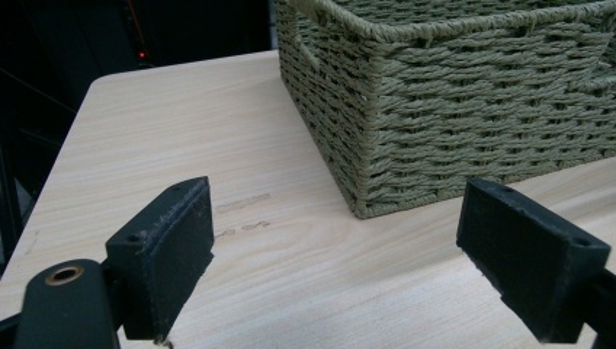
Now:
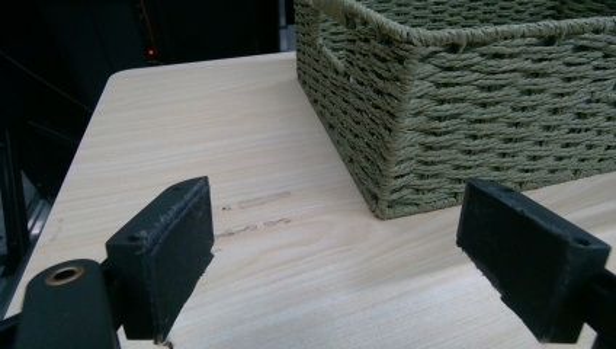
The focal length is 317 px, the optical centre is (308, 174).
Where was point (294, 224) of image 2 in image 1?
[273, 227]
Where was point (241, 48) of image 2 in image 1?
[232, 47]
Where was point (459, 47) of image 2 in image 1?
[426, 41]
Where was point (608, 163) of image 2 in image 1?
[590, 153]
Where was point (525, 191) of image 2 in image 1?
[508, 183]
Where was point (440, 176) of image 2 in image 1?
[418, 173]
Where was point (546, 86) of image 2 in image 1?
[521, 78]
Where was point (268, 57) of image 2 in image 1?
[253, 56]
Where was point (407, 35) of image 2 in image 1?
[370, 32]
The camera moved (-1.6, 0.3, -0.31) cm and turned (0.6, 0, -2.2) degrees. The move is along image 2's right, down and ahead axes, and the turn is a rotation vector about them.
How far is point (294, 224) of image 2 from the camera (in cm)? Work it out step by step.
In image 1: (273, 227)
Lens distortion: small
With the camera's turn undone = (273, 227) rotated by (-0.6, 0, 2.2) degrees = (271, 229)
Shift in x = 271 - 294 = -23 px
Pixels from centre = 271 - 308 = -37 px
Depth = (focal length * move right - pixels from centre * move ahead) / shift = (317 * (-1.6) - (-37) * (-0.31)) / (-23) = (-507.2 - 11.47) / (-23) = -518.67 / (-23) = 22.6 cm
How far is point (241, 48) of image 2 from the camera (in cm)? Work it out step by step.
In image 1: (232, 47)
Lens distortion: small
With the camera's turn undone = (232, 47) rotated by (-0.6, 0, 2.2) degrees = (237, 48)
Shift in x = 237 - 241 = -4 px, too small to triangulate
Estimated depth: about 134.0 cm
